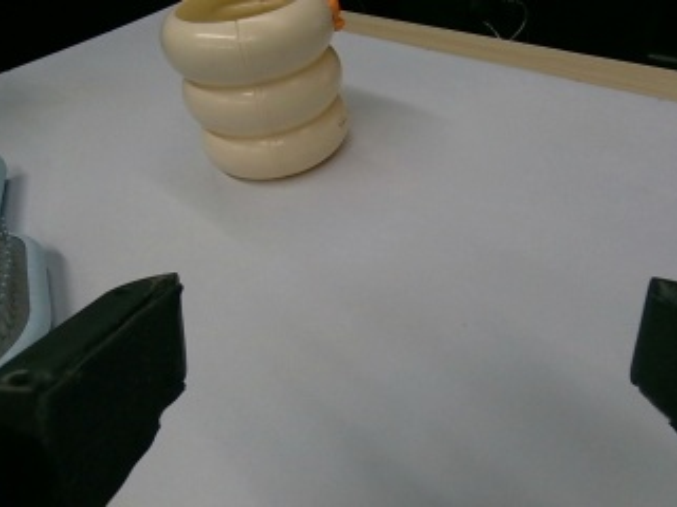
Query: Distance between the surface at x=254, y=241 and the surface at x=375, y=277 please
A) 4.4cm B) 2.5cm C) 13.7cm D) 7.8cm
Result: D
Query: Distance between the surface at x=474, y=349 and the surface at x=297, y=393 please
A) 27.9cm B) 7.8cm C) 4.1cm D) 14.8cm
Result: B
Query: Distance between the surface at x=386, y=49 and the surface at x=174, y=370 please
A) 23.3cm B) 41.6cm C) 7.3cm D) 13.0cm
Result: B
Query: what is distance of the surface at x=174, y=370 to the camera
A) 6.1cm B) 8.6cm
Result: B
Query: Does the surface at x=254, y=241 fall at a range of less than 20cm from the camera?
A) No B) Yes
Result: A
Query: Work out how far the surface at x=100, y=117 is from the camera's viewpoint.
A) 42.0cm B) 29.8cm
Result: A
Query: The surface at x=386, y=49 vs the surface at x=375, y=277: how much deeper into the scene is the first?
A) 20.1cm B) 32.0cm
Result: A
